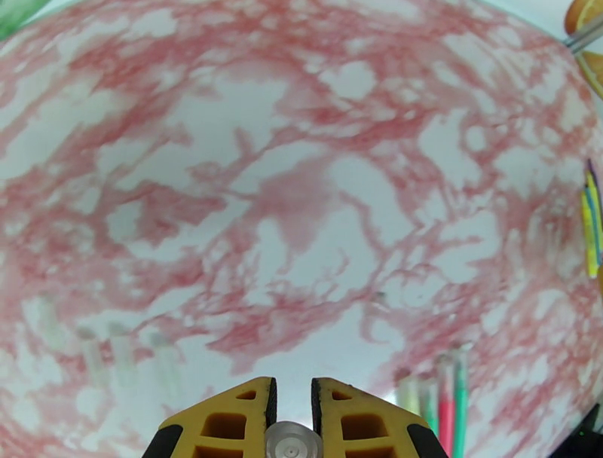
Query: Is the spot at (x=140, y=365) set back farther from the camera than the spot at (x=402, y=389)? Answer yes or no.
Result: No
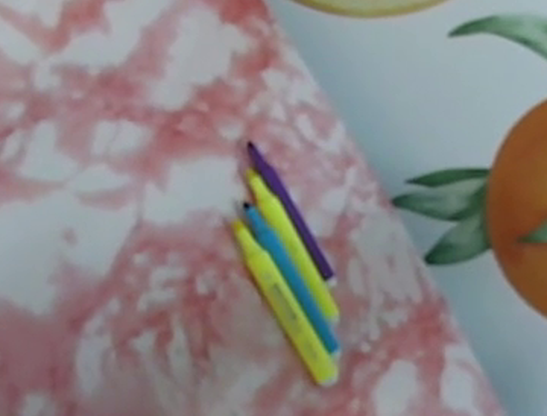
Query: Is the spot at (x=268, y=404) set back farther from the camera than the spot at (x=184, y=3)? Answer yes or no.
Result: No
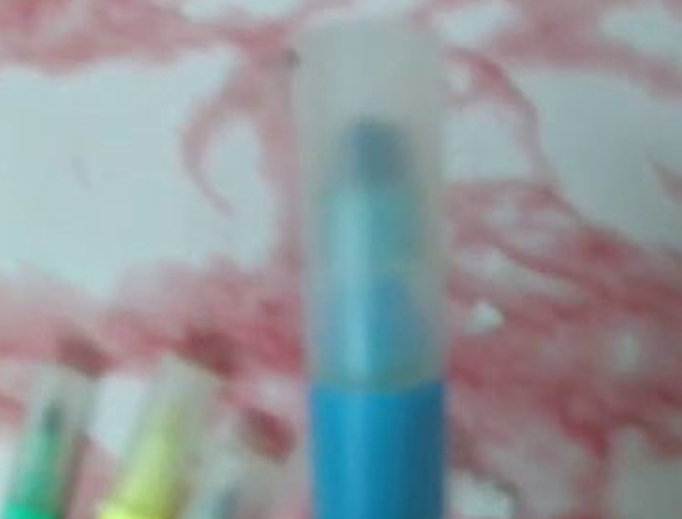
Query: Is the spot at (x=108, y=164) set back farther from the camera than the spot at (x=615, y=416)? Answer yes or no.
Result: Yes
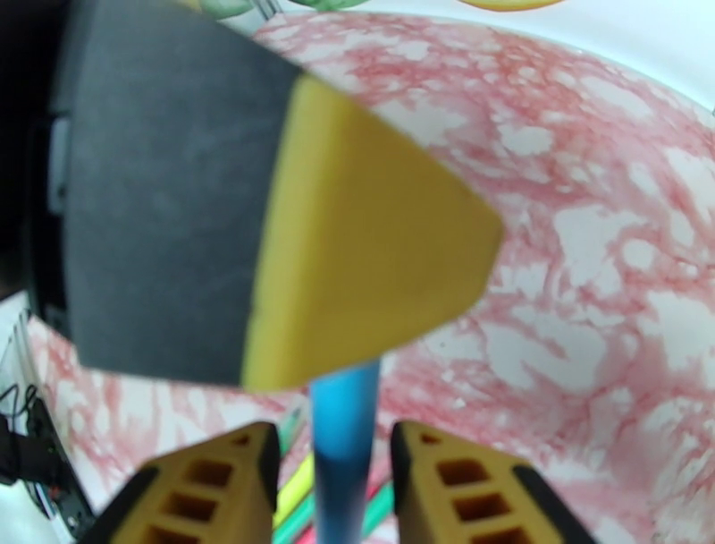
Query: Is the spot at (x=45, y=430) set back farther from the camera than the spot at (x=536, y=329)? Answer yes or no.
Result: Yes
